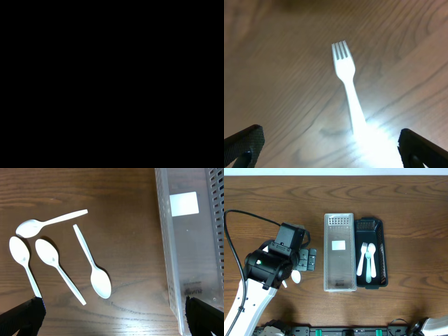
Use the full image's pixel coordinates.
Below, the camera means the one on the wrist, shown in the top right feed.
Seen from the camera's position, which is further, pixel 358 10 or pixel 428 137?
pixel 428 137

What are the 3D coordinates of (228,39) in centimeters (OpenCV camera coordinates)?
(-15.3, -6.3, 20.8)

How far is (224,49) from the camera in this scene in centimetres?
21.1

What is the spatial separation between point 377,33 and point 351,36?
3.6 centimetres

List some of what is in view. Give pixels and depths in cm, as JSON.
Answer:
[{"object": "white fork", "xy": [346, 88], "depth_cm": 23.1}]

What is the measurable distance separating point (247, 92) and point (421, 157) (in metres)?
0.236

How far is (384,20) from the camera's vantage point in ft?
0.686

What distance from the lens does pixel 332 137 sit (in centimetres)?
25.1

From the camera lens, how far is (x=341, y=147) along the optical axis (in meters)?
0.256

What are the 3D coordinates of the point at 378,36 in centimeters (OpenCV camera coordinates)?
(5.9, -6.7, 21.4)

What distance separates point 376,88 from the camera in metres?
0.233

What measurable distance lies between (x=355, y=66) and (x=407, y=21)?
0.094 meters

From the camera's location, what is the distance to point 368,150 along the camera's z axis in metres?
0.259

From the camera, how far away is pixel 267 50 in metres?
0.214

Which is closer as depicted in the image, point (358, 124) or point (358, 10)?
point (358, 10)

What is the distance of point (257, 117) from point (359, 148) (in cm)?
17.5

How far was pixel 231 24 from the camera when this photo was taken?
203 millimetres

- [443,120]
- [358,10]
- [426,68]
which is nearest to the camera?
[358,10]
